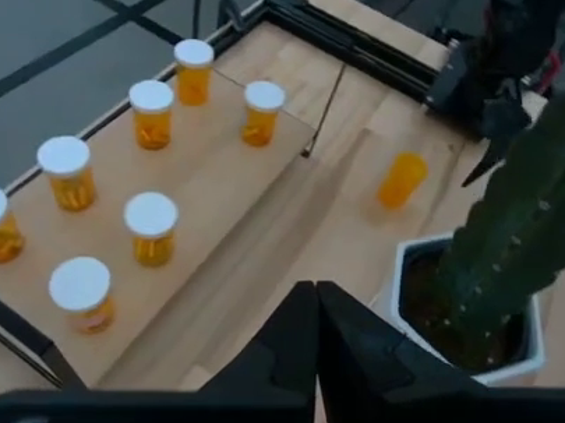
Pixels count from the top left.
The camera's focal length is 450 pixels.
Nudging the white cap seen at (x=152, y=211) so it sits nearer the image's vertical centre line means moving it which way, right or left? right
Is the white cap seen at (x=152, y=211) lost if only the left half of the frame is kept? no
